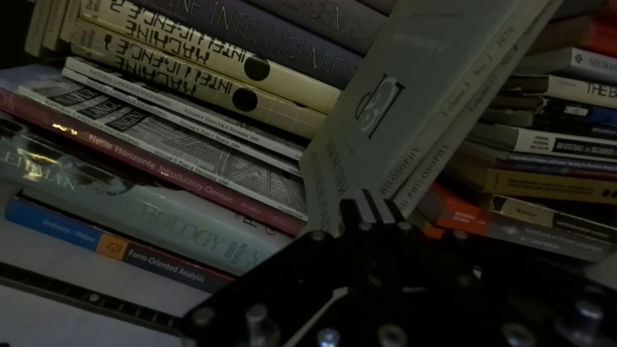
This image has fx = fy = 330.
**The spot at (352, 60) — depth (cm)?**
The spot at (352, 60) sits about 30.6 cm away.

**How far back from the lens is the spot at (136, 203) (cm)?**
About 26.9 cm from the camera.

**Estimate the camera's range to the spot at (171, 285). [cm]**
About 31.8 cm.

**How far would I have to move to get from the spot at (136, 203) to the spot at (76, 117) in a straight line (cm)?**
Roughly 7.8 cm.

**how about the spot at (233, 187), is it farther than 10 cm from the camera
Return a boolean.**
True

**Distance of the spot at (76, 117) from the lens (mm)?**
Depth: 251 mm.

